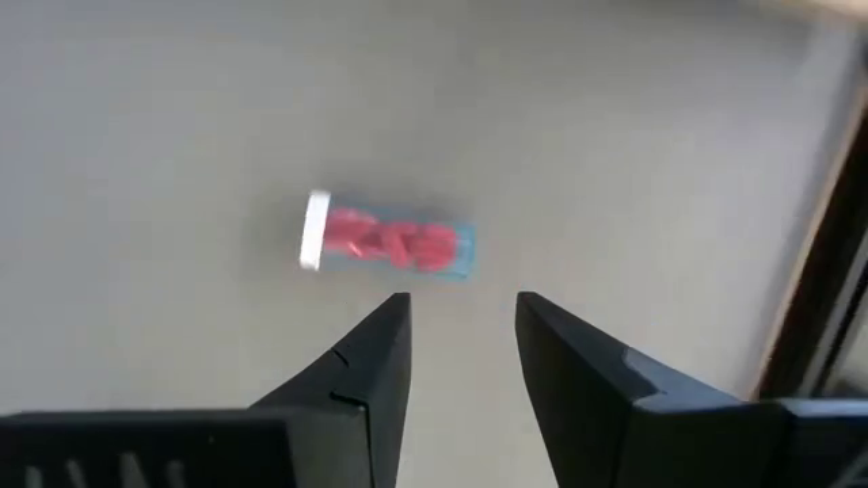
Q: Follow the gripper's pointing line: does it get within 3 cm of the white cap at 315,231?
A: nope
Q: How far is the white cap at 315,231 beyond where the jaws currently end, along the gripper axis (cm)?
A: 6.9 cm
